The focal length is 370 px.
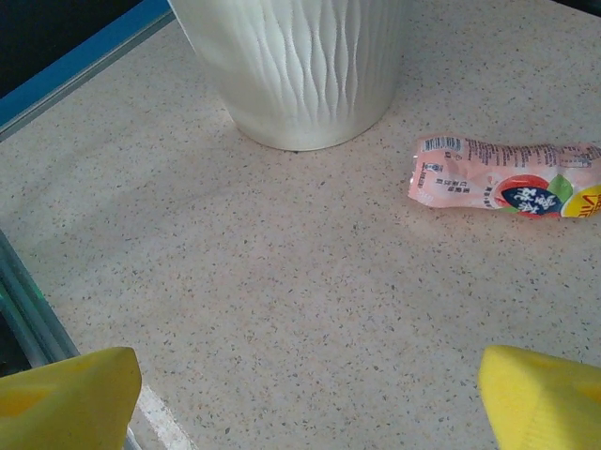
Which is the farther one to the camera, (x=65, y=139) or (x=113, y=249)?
(x=65, y=139)

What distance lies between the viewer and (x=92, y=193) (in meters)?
0.443

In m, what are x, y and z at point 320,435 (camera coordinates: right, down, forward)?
(0.015, 0.170, 0.299)

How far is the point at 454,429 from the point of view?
28.8 centimetres

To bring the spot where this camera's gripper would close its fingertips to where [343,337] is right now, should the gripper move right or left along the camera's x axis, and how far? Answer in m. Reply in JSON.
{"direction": "right", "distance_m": 0.036}

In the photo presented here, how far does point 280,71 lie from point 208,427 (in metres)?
0.313

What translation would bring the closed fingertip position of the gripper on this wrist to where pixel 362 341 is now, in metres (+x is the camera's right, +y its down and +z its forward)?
(0.052, 0.066, 0.234)

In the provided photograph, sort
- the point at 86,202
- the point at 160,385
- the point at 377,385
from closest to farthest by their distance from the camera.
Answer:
1. the point at 377,385
2. the point at 160,385
3. the point at 86,202

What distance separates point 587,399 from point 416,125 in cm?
39.6

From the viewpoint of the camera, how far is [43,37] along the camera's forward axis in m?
0.561

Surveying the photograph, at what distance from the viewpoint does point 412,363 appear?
313 mm

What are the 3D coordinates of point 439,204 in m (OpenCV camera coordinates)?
(0.128, -0.022, 0.343)

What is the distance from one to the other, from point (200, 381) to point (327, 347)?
11.9 cm

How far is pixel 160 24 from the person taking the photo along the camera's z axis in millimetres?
597

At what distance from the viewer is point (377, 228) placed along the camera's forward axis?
1.224ft

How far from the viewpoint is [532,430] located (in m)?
0.073

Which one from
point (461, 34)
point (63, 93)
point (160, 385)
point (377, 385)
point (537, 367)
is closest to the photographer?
point (537, 367)

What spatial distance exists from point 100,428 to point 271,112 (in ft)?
1.091

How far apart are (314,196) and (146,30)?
436 mm

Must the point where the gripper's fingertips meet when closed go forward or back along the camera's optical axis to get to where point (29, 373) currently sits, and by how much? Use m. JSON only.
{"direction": "back", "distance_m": 0.018}

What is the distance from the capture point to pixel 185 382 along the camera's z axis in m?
0.332

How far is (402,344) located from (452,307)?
5.7cm

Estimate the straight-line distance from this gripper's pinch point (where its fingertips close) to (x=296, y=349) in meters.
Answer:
0.250

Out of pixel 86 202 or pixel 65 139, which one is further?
pixel 65 139

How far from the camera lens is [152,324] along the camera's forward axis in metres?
0.360

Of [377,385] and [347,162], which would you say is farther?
[347,162]

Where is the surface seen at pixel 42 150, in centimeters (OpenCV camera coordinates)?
(-34.8, -10.5, 48.8)
